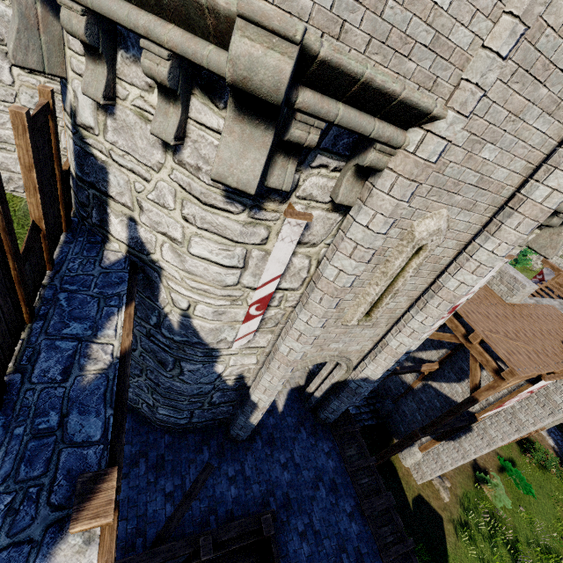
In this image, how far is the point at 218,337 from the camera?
521 centimetres

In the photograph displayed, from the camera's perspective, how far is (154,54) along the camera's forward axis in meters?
2.59

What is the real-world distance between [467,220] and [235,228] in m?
4.06

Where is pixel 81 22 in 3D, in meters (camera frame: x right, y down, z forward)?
(-1.95, -2.53, 2.74)

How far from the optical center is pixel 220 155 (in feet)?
9.09

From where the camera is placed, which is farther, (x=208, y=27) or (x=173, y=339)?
(x=173, y=339)

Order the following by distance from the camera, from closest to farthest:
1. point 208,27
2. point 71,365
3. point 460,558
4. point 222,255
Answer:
point 208,27 < point 71,365 < point 222,255 < point 460,558

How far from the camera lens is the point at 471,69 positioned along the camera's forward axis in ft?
8.64

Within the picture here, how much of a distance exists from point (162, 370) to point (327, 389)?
15.9 ft

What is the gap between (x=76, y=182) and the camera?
446 cm

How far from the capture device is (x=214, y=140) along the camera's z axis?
3.10 m

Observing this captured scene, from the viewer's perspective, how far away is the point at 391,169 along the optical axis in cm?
328

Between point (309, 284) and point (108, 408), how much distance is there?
3.09 meters

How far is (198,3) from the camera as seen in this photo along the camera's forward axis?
84.0 inches

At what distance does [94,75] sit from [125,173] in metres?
1.10

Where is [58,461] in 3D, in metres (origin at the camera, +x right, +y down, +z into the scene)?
(-1.99, 1.60, 2.51)

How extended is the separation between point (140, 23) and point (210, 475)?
8.51 m

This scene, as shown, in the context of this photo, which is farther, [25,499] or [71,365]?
[71,365]

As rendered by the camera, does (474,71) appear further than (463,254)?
No

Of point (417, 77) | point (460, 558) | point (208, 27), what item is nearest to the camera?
point (208, 27)

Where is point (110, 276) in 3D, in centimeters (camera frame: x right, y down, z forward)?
(-257, -7, 423)

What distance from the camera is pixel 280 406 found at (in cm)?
911

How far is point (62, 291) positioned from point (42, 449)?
201 cm
